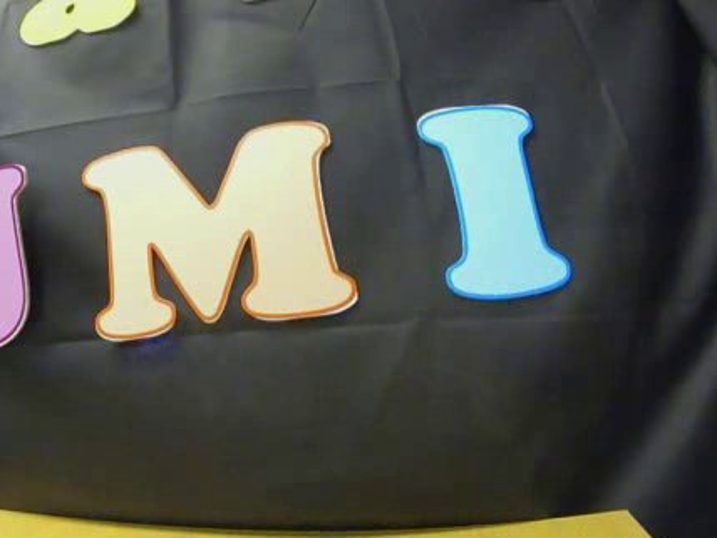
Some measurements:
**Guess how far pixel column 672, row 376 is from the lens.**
29.1 inches

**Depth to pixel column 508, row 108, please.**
30.2 inches

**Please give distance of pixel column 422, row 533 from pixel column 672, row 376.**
19.1 inches

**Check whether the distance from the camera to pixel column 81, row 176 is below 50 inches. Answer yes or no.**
Yes

